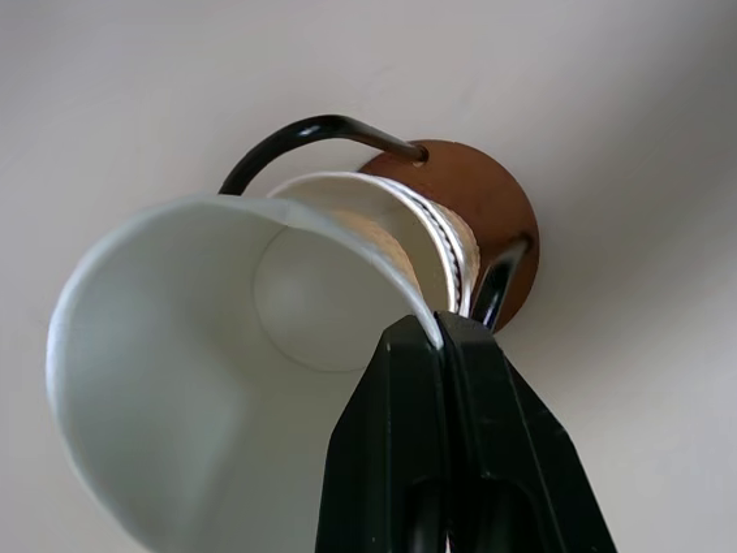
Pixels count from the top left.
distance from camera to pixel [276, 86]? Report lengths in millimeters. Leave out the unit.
267
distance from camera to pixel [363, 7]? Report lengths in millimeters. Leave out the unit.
252
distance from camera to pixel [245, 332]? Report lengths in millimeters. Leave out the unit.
153
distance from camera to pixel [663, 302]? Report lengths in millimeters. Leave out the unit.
235
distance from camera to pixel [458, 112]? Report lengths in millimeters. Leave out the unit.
247
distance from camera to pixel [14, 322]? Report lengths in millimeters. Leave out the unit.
353
